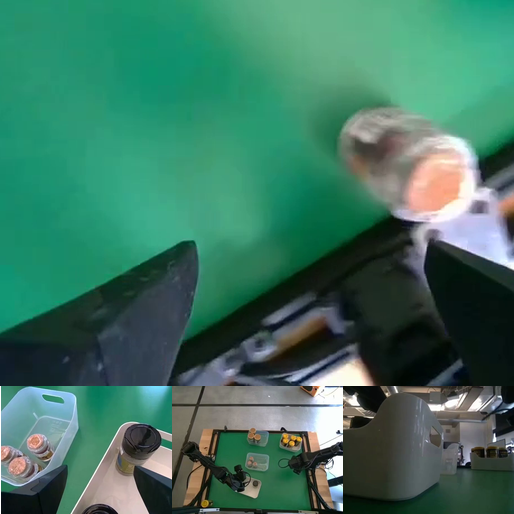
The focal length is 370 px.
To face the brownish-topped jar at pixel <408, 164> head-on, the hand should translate 40 mm to the right and 16 mm up.
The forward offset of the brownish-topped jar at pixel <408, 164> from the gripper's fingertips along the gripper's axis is 44 mm.
